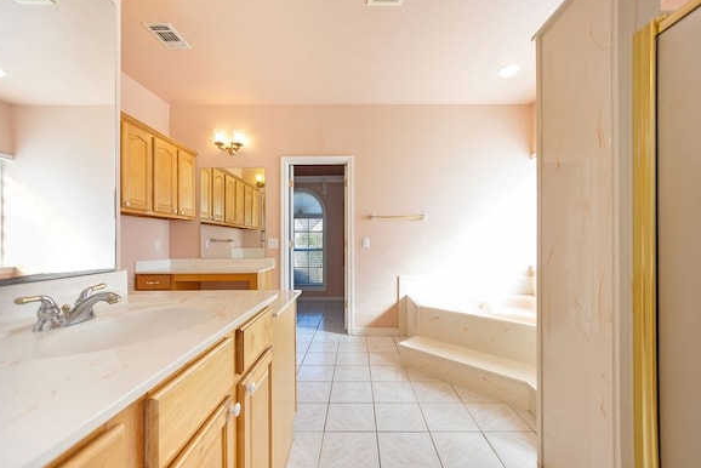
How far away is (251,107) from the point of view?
312 cm

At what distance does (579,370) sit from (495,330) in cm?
107

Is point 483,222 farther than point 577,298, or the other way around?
point 483,222

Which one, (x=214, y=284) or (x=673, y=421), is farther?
(x=214, y=284)

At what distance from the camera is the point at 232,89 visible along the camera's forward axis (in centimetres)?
278

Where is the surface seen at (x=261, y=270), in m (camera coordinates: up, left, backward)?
(-0.37, 0.88, -2.81)

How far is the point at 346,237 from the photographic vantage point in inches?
125

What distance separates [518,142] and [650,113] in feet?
8.30

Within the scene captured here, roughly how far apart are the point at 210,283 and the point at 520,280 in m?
3.35

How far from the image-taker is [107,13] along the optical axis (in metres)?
1.16

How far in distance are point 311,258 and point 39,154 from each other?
4.83 metres

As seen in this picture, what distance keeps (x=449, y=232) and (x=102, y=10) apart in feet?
9.91

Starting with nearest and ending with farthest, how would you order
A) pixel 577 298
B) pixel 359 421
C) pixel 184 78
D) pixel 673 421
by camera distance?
pixel 673 421
pixel 577 298
pixel 359 421
pixel 184 78

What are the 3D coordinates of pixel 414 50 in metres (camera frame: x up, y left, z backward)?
(1.45, -0.50, -2.23)

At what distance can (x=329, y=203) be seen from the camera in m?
5.58

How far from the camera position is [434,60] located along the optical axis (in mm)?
2355

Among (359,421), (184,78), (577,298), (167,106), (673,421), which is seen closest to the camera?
(673,421)

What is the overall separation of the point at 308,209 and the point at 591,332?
497 centimetres

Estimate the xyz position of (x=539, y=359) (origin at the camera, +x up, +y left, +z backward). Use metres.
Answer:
(-0.60, -0.90, -1.36)

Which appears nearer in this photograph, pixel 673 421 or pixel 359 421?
pixel 673 421

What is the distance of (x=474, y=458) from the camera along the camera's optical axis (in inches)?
56.0

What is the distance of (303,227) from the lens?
18.6 feet

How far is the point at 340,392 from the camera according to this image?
6.59 feet
